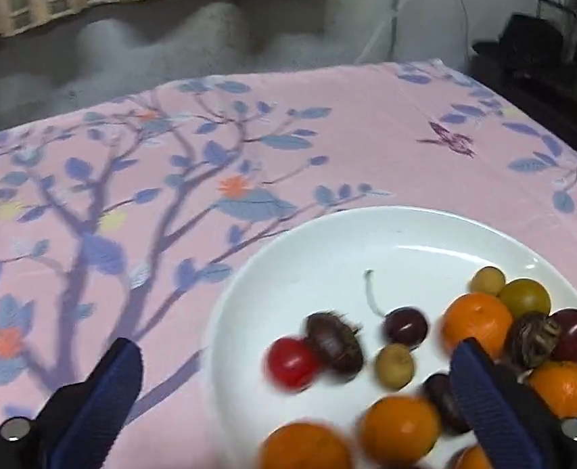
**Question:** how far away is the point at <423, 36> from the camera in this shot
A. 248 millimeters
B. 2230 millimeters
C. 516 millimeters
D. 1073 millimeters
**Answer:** D

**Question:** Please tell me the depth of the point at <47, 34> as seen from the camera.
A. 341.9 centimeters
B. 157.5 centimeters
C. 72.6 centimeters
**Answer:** C

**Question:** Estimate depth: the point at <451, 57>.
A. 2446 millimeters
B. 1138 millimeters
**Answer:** B

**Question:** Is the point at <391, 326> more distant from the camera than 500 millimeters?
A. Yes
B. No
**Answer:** B

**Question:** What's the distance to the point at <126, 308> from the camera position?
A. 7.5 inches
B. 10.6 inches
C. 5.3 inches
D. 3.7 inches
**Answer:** B

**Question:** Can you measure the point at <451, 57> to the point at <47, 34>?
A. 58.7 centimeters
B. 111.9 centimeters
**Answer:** B

